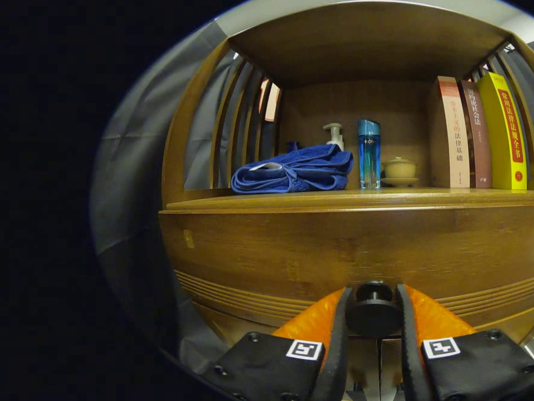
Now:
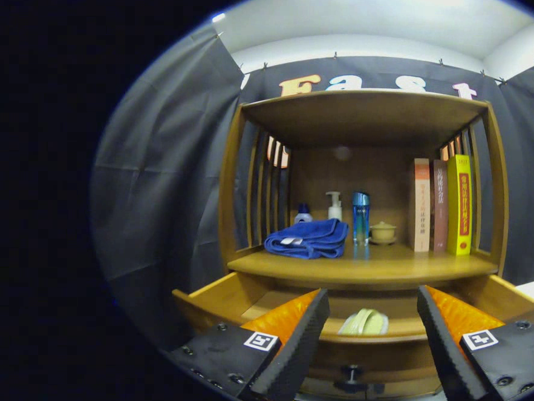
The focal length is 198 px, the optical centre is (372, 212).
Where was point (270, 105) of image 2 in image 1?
[259, 28]
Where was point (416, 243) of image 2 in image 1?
[451, 175]
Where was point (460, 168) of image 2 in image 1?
[497, 84]
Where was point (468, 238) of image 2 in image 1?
[524, 168]
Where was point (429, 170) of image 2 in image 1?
[457, 88]
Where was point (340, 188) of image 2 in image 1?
[341, 121]
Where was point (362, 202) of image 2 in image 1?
[371, 131]
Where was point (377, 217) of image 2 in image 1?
[391, 153]
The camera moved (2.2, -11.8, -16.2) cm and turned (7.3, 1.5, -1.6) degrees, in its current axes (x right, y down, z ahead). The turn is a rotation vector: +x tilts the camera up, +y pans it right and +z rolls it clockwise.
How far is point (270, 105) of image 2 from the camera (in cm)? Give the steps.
Match in image 1: (259, 28)
Lens distortion: too large to triangulate
Depth ≈ 33.7 cm
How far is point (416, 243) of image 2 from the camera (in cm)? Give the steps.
Match in image 1: (451, 175)
Lens distortion: too large to triangulate
Depth ≈ 50.6 cm
